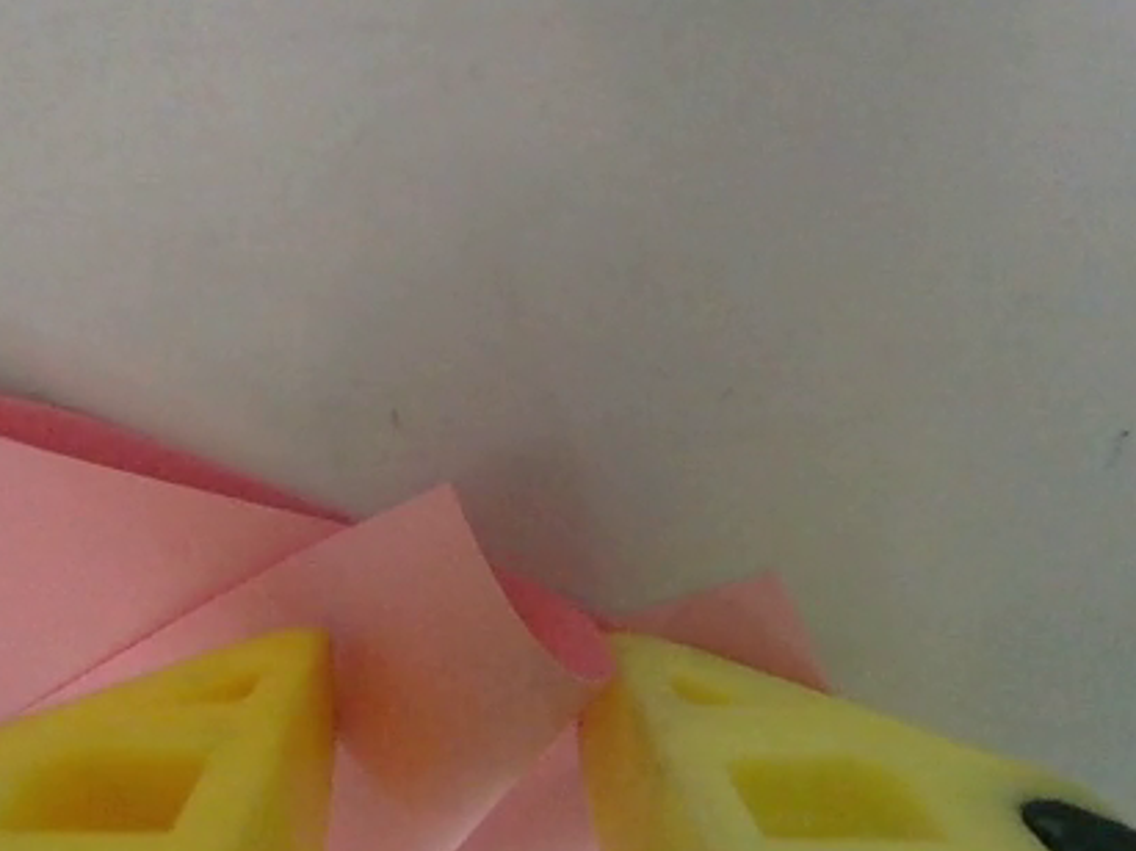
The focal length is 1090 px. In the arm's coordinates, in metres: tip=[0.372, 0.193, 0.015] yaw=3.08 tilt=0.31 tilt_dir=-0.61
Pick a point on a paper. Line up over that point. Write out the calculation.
Paper: pixel (64, 556)
Spot straight below the gripper: (471, 683)
Offset right in the picture: about -0.036 m
Offset up in the picture: about 0.009 m
Picture right, in the arm's axes = (cos(yaw), sin(yaw)) = (cos(3.08), sin(3.08)) = (-0.998, 0.062)
Picture up, in the arm's axes = (-sin(yaw), cos(yaw)) = (-0.062, -0.998)
Move = offset right * picture right + offset up * picture up = -0.036 * (-0.998, 0.062) + 0.009 * (-0.062, -0.998) = (0.035, -0.011) m
Goal = tip + move = (0.372, 0.193) + (0.035, -0.011) = (0.407, 0.182) m
Length of the move = sqrt(0.035^2 + (-0.011)^2) = 0.037 m
Lined up to begin with (within 0.02 m)? 0.037 >= 0.02, so no
